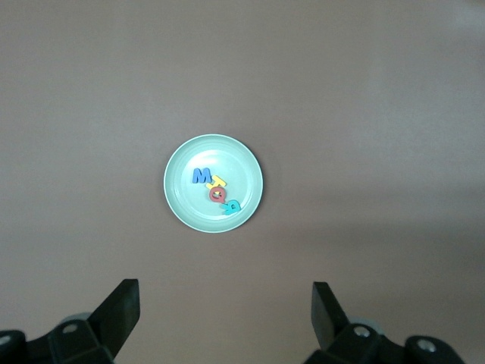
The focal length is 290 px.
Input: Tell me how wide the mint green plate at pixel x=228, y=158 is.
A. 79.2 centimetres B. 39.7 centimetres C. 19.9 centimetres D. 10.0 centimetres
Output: C. 19.9 centimetres
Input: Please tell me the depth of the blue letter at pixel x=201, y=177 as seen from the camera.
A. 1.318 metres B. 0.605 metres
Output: B. 0.605 metres
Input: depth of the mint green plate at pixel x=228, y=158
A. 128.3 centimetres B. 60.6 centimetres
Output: B. 60.6 centimetres
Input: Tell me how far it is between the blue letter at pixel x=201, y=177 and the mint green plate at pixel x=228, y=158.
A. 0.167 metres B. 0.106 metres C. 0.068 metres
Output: C. 0.068 metres
